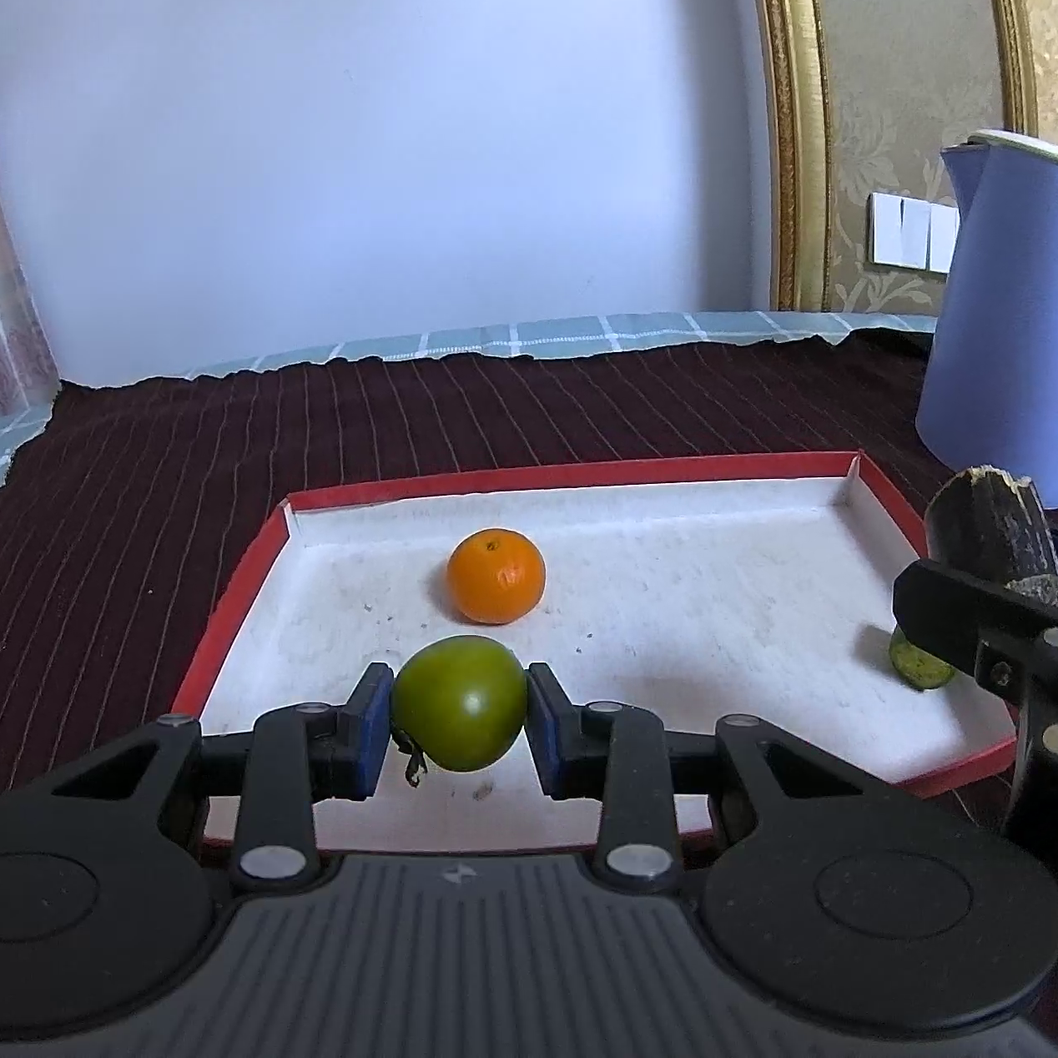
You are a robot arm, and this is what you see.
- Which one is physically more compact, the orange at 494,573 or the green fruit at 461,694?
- The green fruit
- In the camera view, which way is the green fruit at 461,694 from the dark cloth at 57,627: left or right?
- Right
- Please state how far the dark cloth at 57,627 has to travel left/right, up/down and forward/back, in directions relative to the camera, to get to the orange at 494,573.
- Right by 0.245 metres, up by 0.038 metres, back by 0.046 metres
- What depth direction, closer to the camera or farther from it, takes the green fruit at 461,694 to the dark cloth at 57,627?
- Farther
